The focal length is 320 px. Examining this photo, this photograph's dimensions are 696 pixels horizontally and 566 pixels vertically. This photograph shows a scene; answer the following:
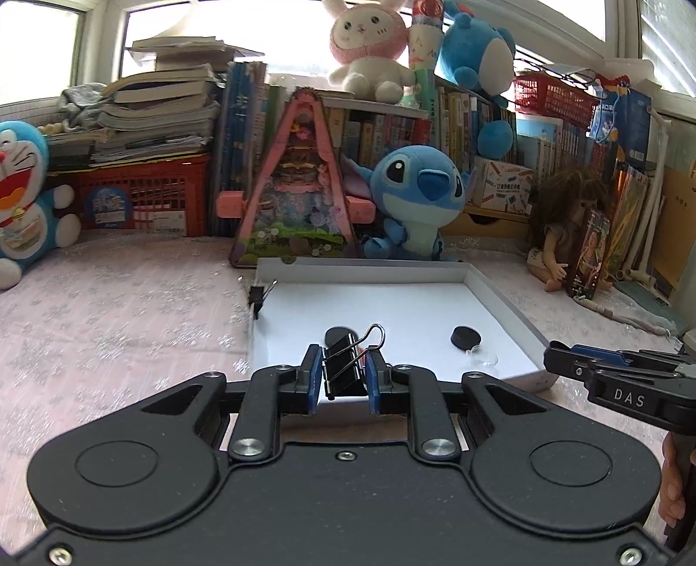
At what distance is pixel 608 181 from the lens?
23.15 inches

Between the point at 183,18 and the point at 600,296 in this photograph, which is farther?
the point at 600,296

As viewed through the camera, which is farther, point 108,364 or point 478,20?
point 478,20

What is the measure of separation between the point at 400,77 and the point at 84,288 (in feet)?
2.04

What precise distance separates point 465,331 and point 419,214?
0.18m

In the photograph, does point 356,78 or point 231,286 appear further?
point 356,78

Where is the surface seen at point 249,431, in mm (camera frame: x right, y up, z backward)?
(-22, -35, -65)

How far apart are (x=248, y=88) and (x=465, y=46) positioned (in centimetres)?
41.0

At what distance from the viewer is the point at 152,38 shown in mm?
340

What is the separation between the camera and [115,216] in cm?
45.3

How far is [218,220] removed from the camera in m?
0.49

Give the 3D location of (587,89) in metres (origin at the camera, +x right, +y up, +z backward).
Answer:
(0.596, 0.458, -0.536)

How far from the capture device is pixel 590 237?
466 mm

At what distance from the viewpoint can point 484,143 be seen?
55.1 cm

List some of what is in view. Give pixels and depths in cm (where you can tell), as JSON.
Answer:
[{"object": "white shallow box", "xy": [500, 301], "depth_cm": 38.5}, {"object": "black binder clip", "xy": [344, 366]}]

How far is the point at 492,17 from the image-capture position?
1.759ft

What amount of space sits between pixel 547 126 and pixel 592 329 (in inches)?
17.27

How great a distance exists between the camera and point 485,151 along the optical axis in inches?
21.94
